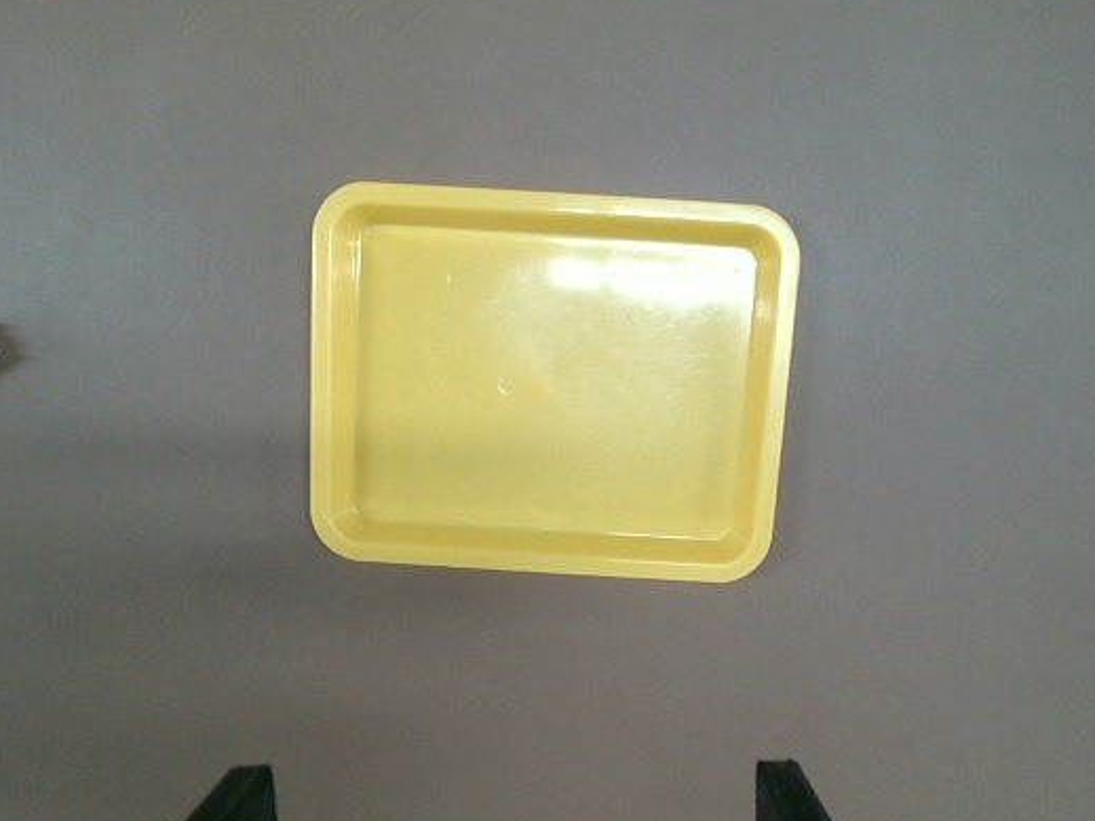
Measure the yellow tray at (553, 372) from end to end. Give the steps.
Physical size ≈ 33.2 cm
Opposite edges: (312, 369), (786, 395)
Size in the image = √((786 - 312)² + (395 - 369)²) = 475 px
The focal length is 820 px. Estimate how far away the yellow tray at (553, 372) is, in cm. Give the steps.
Depth = focal length · physical size / size in the image = 820 · 33.2 / 475 = 57.3 cm
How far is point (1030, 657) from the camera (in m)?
0.621
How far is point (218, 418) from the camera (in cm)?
60.6
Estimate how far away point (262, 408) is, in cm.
60.4
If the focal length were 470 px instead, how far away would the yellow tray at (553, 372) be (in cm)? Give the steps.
Depth = focal length · physical size / size in the image = 470 · 33.2 / 475 = 32.9 cm
